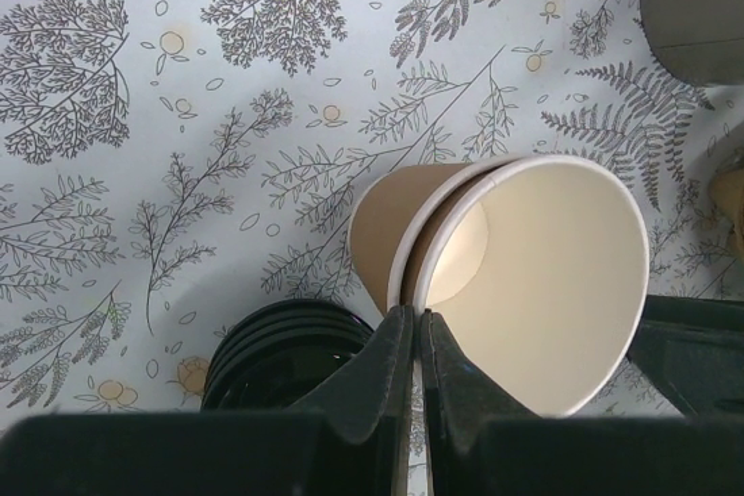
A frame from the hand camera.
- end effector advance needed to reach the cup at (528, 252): 6 centimetres
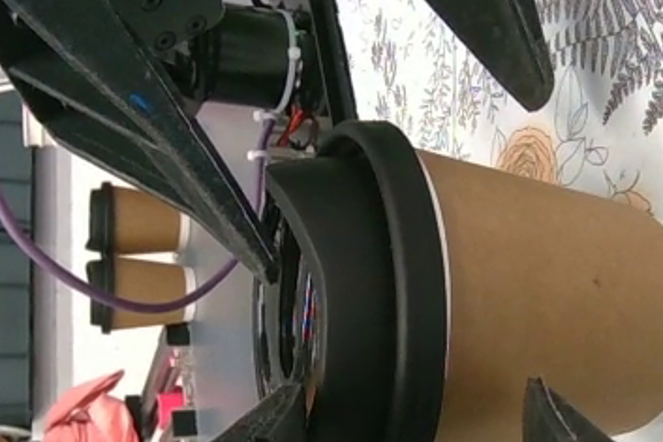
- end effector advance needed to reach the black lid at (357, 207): 3 centimetres
